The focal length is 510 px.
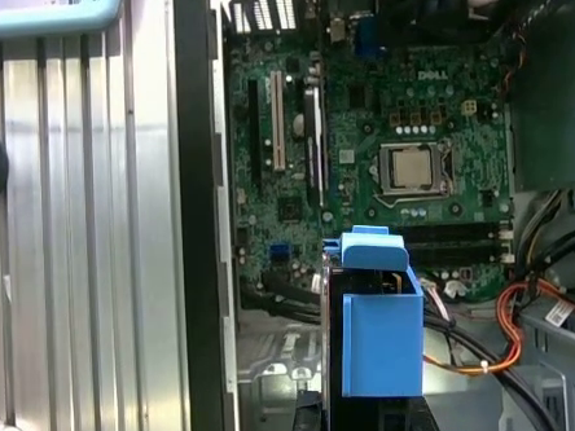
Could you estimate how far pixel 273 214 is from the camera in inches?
17.80

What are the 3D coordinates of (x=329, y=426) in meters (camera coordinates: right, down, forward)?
(0.011, 0.055, 0.133)

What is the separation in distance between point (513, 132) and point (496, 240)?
3.93 inches

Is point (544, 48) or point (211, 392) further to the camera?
point (544, 48)

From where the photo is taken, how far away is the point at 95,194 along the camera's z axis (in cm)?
48.3

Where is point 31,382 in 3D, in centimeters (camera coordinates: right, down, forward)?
(-23.0, 15.1, 48.2)

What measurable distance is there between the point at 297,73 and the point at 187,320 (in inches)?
9.83

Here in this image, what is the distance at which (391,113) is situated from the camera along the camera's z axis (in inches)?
17.63

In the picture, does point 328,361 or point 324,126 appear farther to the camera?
point 324,126

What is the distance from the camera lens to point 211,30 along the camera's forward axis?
30.6 centimetres

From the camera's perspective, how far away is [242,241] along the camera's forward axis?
0.447m

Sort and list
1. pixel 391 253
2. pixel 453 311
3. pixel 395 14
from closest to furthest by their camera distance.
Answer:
pixel 391 253 < pixel 395 14 < pixel 453 311

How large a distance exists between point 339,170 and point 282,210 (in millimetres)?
61

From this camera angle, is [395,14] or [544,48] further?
[544,48]

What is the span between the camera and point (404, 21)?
35.0cm

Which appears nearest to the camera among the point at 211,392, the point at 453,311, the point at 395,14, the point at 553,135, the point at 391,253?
the point at 391,253

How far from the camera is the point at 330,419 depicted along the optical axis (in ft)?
0.435

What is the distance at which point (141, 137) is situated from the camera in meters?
0.482

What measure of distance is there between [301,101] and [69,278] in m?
0.264

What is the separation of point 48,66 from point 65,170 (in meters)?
0.098

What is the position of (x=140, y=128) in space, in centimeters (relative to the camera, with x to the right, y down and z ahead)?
(-13.4, -8.0, 48.2)

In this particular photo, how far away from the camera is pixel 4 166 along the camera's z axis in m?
0.486

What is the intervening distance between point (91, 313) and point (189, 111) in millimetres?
262
